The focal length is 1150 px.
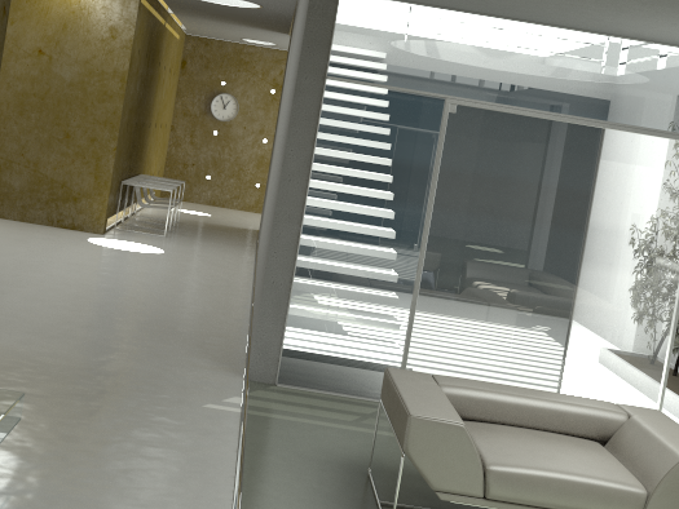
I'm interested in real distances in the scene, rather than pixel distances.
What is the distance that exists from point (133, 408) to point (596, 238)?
3318mm

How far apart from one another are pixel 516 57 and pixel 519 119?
1.38 feet

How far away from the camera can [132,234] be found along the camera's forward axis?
1539 cm

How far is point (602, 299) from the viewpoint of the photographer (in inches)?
311

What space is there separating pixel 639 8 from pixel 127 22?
30.6ft

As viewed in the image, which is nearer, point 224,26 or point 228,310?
point 228,310

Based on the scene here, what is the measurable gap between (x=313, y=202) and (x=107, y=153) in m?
7.53

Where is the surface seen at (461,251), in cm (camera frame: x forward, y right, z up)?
(779, 82, 3)

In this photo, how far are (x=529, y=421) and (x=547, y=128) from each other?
8.32 feet

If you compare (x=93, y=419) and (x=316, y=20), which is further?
(x=316, y=20)

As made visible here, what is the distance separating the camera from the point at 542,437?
576cm

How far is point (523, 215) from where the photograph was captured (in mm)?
7794

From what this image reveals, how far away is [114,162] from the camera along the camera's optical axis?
14.7 m

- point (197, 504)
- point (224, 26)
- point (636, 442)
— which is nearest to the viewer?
point (197, 504)

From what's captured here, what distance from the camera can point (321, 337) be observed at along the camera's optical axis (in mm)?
7838

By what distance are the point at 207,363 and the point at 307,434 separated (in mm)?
1635

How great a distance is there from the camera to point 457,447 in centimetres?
513

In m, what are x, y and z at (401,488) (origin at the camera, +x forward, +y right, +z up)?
(5.98, 0.31, -1.19)

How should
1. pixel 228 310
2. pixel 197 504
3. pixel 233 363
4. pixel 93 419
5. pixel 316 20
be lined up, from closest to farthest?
pixel 197 504 < pixel 93 419 < pixel 316 20 < pixel 233 363 < pixel 228 310

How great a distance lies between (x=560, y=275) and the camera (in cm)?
786

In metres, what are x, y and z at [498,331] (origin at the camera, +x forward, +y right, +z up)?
(7.87, 1.07, -0.51)

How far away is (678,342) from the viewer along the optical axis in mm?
9879
